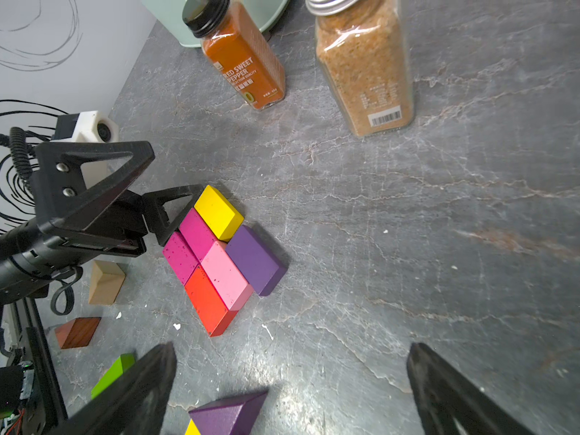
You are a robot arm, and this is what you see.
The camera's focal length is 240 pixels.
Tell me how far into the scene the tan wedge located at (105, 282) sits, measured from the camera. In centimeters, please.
31.6 centimeters
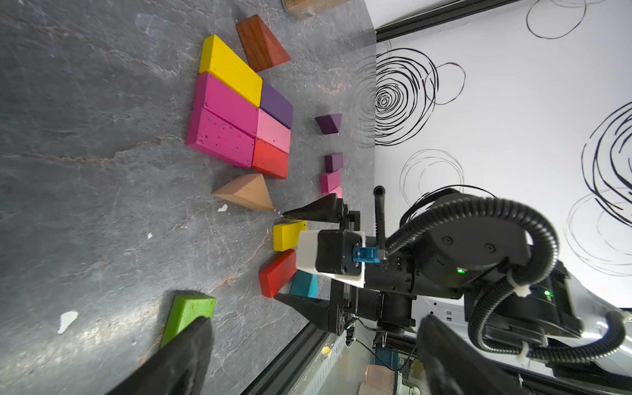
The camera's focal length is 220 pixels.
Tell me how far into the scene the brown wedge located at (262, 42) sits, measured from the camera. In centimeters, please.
21.9 centimeters
